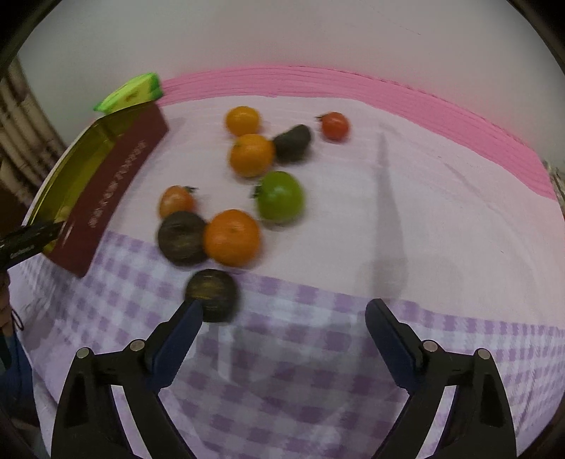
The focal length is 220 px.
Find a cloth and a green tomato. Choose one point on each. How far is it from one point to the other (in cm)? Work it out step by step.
Cloth: at (416, 220), depth ≈ 15.6 cm
Green tomato: at (279, 195), depth ≈ 14.1 cm
Gap across the image ≈ 11.4 cm
Depth gap = 15.6 − 14.1 = 1.5 cm
Distance = √(gap across the image² + depth gap²) = √(11.4² + 1.5²) = 11.5 cm
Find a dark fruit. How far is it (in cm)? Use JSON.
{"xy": [214, 287], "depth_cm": 12.4}
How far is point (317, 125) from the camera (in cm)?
22.1
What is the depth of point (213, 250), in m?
0.13
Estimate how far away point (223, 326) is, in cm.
13.3
